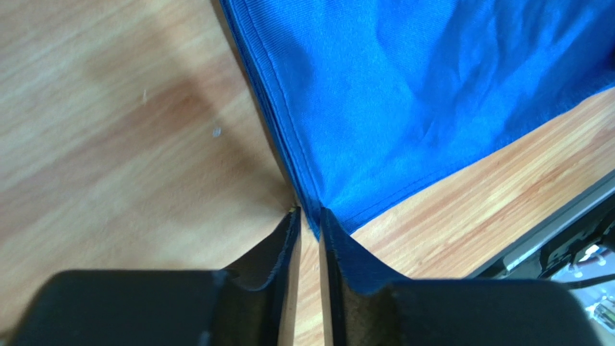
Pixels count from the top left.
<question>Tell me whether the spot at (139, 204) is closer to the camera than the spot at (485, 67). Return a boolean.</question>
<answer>True</answer>
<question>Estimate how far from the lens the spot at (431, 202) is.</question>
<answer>Around 20.0 centimetres.</answer>
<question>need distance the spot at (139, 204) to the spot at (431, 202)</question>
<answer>Around 16.5 centimetres.</answer>
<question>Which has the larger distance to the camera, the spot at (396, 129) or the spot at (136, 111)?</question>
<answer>The spot at (396, 129).</answer>
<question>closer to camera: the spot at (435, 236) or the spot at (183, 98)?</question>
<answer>The spot at (183, 98).</answer>
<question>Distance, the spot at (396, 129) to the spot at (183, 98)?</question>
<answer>Around 9.6 centimetres.</answer>
